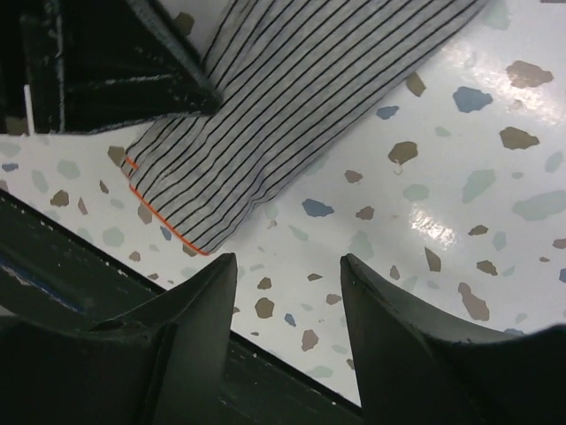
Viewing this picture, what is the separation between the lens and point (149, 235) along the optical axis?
25.6 cm

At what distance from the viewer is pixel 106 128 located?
0.154 meters

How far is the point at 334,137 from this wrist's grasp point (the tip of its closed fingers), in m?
0.083

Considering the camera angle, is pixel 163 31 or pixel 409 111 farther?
pixel 409 111

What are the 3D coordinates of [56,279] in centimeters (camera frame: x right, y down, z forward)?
(-19.8, 5.2, 29.2)

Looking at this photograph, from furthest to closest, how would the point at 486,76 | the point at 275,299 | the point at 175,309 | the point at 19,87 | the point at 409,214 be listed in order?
the point at 275,299 → the point at 409,214 → the point at 486,76 → the point at 19,87 → the point at 175,309

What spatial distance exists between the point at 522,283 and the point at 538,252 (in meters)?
0.021

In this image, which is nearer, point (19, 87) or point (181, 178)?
point (19, 87)

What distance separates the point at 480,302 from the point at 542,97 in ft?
0.399

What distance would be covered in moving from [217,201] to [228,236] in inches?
1.18

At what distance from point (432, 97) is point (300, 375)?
0.713 feet

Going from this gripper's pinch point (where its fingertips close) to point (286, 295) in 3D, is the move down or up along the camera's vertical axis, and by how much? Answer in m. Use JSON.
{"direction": "down", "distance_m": 0.037}

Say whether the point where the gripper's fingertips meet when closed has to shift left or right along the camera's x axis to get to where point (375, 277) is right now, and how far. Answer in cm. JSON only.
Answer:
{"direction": "right", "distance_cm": 2.9}

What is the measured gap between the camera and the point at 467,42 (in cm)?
17.0

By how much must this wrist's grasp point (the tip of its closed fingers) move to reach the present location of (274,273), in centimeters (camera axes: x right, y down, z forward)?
(-0.9, 2.1, 9.4)

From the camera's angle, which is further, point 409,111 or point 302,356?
point 302,356

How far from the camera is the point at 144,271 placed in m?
0.270

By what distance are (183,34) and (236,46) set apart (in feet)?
0.132

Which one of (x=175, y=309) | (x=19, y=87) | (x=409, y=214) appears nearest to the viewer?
(x=175, y=309)

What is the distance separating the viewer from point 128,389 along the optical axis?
2.25 inches

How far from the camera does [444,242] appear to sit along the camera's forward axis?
208 millimetres

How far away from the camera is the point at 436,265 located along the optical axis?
21.4 cm

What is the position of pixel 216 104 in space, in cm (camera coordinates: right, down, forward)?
(-4.0, -6.2, 18.9)

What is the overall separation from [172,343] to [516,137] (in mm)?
192

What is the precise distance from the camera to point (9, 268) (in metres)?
0.298

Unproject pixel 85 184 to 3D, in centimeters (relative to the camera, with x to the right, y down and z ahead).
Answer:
(-15.0, -2.4, 25.3)

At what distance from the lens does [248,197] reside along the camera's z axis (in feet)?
0.708
